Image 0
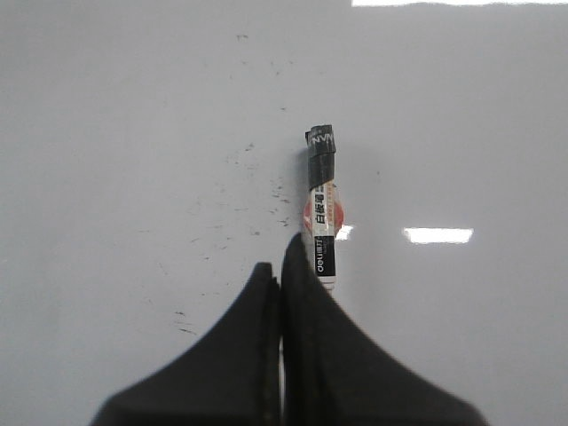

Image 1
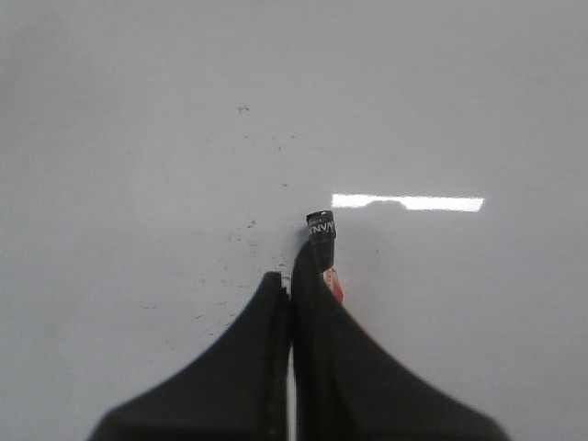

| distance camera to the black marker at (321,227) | 33.7 centimetres |
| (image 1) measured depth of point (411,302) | 36.0 centimetres |
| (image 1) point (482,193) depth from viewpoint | 36.1 centimetres |
